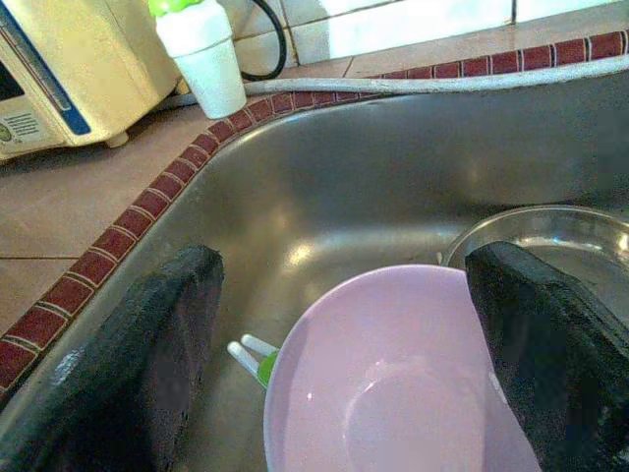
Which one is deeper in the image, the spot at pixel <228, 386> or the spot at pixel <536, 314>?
The spot at pixel <228, 386>.
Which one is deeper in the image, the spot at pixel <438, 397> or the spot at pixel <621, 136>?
The spot at pixel <621, 136>.
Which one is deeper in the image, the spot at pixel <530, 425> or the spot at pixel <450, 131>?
The spot at pixel <450, 131>.
